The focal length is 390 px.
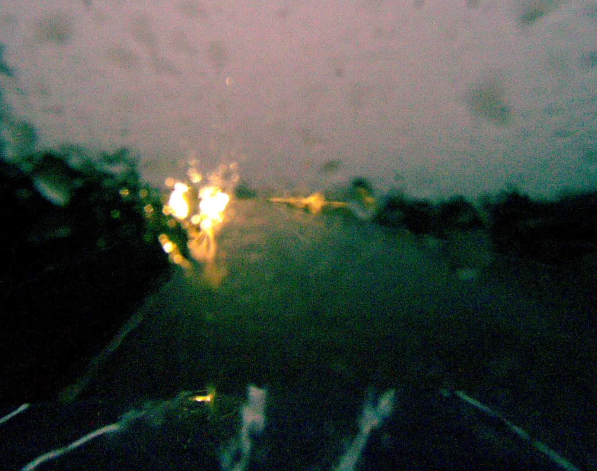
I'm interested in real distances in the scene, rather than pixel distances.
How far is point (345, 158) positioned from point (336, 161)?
0.52 ft

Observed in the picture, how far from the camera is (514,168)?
2591 millimetres

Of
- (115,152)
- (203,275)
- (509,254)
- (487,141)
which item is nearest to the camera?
(487,141)

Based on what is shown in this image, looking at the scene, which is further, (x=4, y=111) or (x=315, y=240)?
(x=315, y=240)

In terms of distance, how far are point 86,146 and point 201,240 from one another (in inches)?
195

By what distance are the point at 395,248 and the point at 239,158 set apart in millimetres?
8358

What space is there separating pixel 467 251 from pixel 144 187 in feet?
88.2

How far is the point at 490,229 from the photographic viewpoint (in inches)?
395

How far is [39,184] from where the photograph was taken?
1350 cm

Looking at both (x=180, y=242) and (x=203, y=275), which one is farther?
(x=180, y=242)

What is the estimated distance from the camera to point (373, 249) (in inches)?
413

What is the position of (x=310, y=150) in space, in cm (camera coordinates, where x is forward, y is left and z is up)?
(293, -9, 64)

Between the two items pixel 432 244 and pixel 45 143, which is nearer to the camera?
pixel 432 244

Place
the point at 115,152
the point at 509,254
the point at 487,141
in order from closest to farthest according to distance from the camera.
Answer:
the point at 487,141 < the point at 509,254 < the point at 115,152

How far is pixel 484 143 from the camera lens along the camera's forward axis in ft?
8.37

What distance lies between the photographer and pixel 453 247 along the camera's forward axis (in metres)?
10.4

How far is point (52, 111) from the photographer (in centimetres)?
1005

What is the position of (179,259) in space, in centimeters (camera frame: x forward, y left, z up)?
(997, 305, -62)

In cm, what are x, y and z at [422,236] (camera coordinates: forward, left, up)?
(1333, -398, 0)

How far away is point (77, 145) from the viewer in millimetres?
12280

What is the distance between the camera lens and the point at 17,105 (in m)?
8.41

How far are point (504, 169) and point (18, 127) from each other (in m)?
10.4

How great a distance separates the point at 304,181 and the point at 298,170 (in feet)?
0.34
